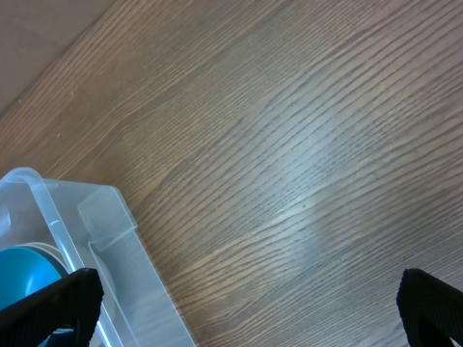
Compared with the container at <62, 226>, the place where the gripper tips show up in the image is lower.
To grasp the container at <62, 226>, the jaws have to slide left.
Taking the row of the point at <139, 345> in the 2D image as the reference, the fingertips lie above it.
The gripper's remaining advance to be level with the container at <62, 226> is 17.9 centimetres.
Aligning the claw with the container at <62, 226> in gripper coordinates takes 17.8 centimetres to the left and 10.1 centimetres down.
